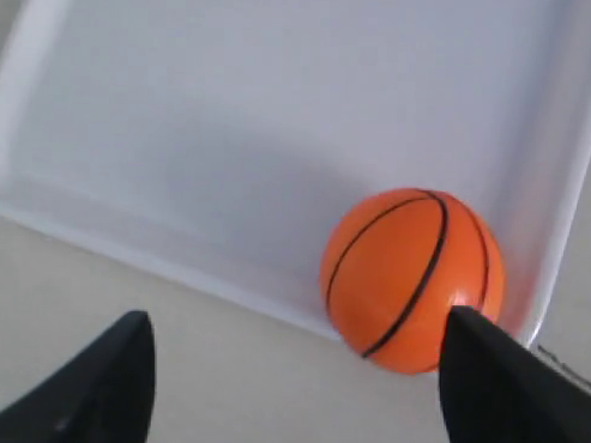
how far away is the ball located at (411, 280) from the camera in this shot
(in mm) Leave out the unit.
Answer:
162
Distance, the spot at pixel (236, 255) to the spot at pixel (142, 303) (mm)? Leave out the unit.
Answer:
46
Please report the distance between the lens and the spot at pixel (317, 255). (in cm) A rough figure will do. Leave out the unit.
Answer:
24
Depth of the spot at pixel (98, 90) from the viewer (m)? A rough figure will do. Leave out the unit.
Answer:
0.27
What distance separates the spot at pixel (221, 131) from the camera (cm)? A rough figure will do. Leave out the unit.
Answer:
26
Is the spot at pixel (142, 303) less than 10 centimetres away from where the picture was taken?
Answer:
no
